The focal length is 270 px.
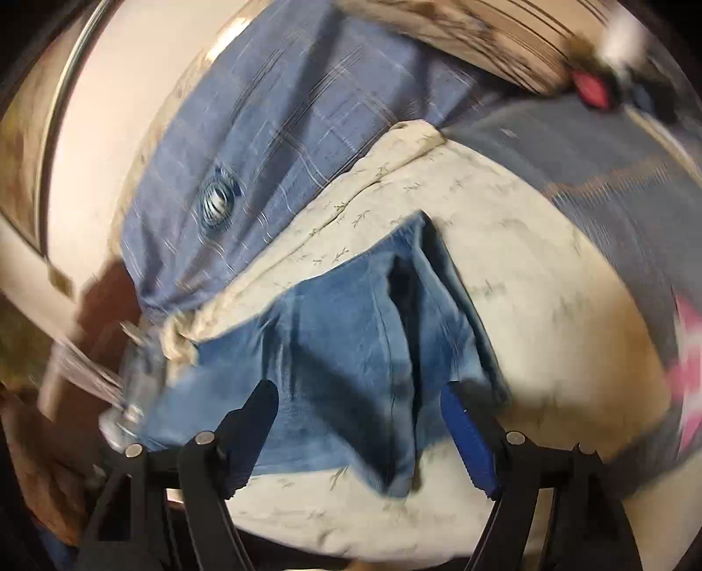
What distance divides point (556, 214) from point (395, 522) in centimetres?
25.7

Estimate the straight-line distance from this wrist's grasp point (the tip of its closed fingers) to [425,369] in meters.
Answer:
0.07

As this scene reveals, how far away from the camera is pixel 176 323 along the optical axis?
641 mm

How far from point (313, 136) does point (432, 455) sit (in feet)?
1.72

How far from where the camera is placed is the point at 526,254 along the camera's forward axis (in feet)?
0.55

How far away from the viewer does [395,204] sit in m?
0.30

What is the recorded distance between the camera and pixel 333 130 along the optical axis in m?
0.42

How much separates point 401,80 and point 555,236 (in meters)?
0.38

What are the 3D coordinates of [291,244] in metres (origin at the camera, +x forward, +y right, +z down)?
(0.469, -0.115, -0.113)

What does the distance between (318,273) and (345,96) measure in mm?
339

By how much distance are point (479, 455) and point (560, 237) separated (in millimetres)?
167

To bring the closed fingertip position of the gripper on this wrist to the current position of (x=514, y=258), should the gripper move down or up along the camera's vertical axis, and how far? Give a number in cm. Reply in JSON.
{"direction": "up", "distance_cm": 7.3}

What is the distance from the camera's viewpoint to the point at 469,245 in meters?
0.20

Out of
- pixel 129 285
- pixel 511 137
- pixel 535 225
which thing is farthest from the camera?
pixel 129 285

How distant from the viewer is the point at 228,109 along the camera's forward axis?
0.40 meters

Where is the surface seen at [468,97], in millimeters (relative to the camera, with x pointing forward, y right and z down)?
(297, 177, -327)

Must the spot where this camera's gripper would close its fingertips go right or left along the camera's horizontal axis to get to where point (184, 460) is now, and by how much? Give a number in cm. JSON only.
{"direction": "left", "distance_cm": 5.3}

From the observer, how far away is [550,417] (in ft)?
0.38

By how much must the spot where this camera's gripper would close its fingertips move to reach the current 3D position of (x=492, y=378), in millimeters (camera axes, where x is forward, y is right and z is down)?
(15, 82, 6)

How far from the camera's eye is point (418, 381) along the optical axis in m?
0.17

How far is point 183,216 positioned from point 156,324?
42.5 centimetres

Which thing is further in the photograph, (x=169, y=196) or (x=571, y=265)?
(x=169, y=196)

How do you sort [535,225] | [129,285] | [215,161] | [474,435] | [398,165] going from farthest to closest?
[129,285] → [215,161] → [398,165] → [535,225] → [474,435]

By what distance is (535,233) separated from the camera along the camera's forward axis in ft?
0.55

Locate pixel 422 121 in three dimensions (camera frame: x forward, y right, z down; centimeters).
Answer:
(32.0, 9.9, -27.4)

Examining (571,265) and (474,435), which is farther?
(571,265)

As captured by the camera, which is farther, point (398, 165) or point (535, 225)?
point (398, 165)
